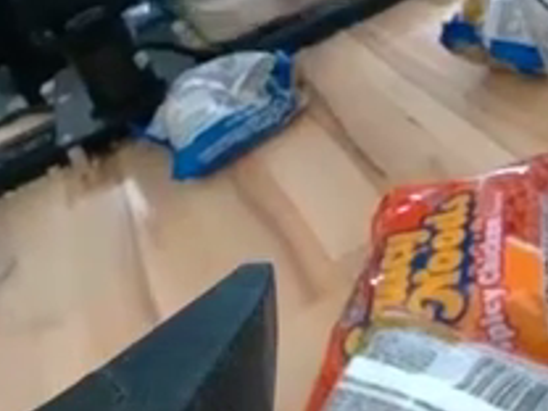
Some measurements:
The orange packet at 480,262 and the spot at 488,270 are 0.2 inches apart.
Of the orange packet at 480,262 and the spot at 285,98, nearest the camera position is the orange packet at 480,262.
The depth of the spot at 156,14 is 29.5 inches.
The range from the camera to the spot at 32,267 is 22.4 inches.
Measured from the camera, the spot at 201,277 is 18.7 inches away.
